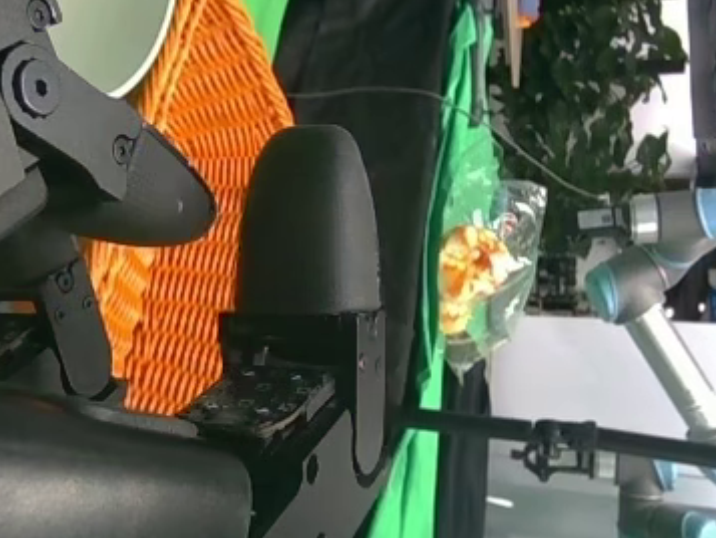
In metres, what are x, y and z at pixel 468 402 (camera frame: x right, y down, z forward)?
(0.168, 0.208, 1.233)

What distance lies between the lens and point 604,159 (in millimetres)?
4477

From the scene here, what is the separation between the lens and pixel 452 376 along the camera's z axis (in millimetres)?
1152

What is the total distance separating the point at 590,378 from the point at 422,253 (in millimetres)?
1082

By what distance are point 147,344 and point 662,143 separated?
4417 millimetres

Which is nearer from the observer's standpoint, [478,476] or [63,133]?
[63,133]

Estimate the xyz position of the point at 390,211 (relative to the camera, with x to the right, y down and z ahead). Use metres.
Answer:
(0.040, -0.076, 1.055)

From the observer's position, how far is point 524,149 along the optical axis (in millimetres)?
4532

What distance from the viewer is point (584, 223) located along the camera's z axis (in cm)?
124.4

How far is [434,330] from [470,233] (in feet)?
0.471

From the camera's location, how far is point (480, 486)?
1.372 m

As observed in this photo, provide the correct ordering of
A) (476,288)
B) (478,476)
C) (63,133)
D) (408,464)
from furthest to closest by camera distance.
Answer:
(478,476) > (476,288) > (408,464) > (63,133)

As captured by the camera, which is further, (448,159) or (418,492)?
(448,159)

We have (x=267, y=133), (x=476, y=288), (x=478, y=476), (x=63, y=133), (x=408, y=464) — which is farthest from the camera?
(x=478, y=476)

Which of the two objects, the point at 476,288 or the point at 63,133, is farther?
the point at 476,288

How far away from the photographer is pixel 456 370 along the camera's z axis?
1132 millimetres

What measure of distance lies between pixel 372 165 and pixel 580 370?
3.599 feet

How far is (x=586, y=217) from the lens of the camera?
1245mm

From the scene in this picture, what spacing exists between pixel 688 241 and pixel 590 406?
0.788 m

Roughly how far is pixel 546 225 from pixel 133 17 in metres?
0.994

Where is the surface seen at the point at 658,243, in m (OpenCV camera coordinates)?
(0.454, -0.038, 1.243)

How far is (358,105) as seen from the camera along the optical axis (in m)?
1.118

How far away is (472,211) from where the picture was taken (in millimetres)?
1101
